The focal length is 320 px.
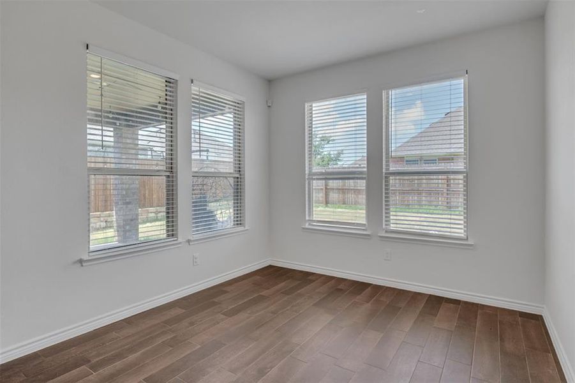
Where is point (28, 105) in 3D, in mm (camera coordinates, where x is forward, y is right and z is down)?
(2301, -1865, -618)

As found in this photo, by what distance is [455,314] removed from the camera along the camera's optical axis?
2.96 m

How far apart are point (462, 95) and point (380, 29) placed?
109cm

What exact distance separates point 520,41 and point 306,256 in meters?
3.32

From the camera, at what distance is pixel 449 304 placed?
320cm

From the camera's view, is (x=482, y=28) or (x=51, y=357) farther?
(x=482, y=28)

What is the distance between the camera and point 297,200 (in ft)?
14.6

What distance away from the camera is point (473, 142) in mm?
3229

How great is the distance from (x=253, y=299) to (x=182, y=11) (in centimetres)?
282

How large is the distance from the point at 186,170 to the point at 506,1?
3.32 m

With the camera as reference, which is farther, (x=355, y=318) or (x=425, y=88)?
(x=425, y=88)

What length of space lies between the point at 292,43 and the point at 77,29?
196 centimetres

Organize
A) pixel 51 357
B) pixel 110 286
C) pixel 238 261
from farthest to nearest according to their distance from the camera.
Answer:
pixel 238 261, pixel 110 286, pixel 51 357

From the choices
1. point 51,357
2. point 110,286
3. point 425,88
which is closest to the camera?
point 51,357

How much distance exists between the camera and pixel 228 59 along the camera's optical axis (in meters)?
3.88

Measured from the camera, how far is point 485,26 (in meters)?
3.07

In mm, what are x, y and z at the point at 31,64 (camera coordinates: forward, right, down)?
(2318, -1856, -919)

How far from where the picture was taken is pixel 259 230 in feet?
14.9

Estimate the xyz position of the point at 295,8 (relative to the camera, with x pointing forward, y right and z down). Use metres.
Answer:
(2.75, 0.07, -1.57)

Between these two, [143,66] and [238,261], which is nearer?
[143,66]

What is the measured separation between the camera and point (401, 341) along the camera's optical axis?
8.06ft

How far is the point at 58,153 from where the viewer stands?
2465 millimetres

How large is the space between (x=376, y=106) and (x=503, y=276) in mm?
2213
